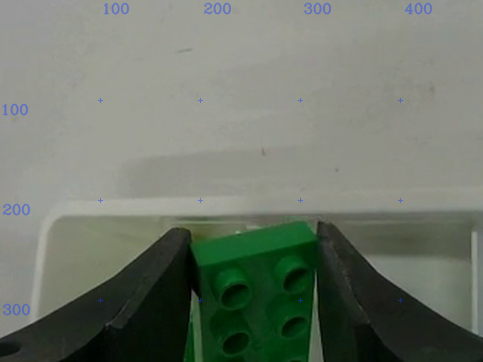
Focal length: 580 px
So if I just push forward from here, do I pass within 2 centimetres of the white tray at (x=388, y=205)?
No
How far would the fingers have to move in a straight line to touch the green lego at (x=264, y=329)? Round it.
Around 2 centimetres
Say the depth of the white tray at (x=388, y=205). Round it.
Around 16 centimetres
